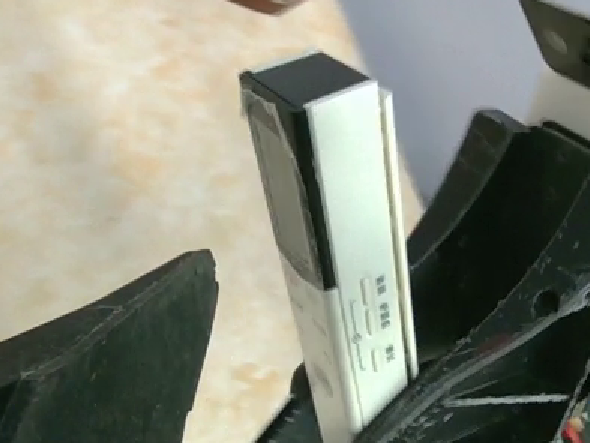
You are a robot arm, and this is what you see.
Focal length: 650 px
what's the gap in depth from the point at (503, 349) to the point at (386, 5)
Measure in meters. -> 0.591 m
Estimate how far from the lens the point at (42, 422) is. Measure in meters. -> 0.086 m
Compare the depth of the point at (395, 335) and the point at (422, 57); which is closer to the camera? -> The point at (395, 335)
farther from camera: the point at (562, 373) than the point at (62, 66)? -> No
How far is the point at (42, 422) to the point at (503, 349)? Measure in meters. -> 0.146 m
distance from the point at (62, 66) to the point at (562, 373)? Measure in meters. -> 0.353 m
